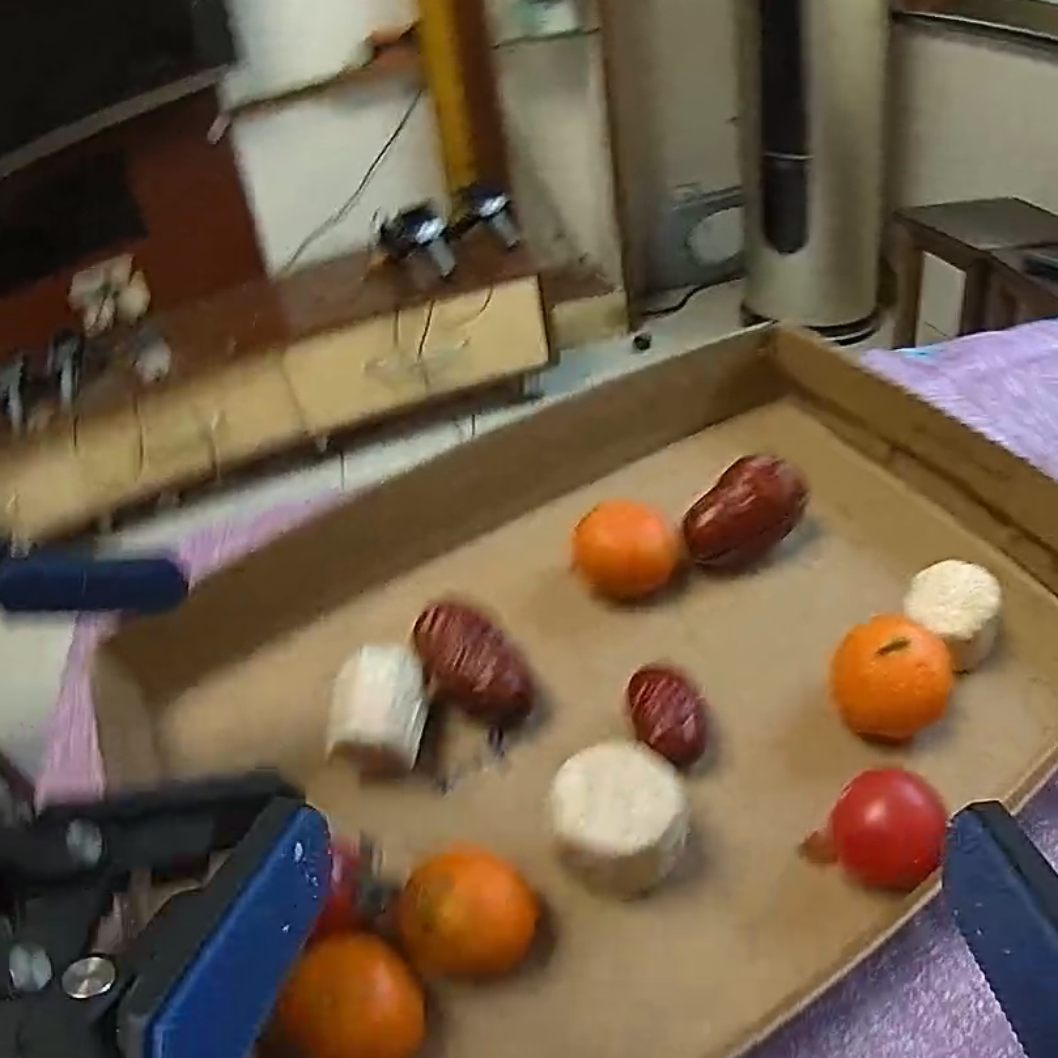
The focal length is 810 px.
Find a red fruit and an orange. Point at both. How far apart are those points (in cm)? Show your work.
Red fruit: pixel (889, 818), depth ≈ 18.4 cm
Orange: pixel (889, 671), depth ≈ 21.2 cm
Offset across the image ≈ 3.4 cm
Depth offset = 21.2 − 18.4 = 2.8 cm
Straight-line distance = √(offset across the image² + depth offset²) = √(3.4² + 2.8²) = 4.4 cm
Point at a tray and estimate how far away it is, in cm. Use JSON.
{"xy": [644, 995], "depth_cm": 18.0}
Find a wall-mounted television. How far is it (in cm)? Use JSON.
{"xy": [69, 9], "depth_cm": 109.9}
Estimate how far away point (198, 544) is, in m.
0.323
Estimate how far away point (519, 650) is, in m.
0.258
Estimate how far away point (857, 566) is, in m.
0.277
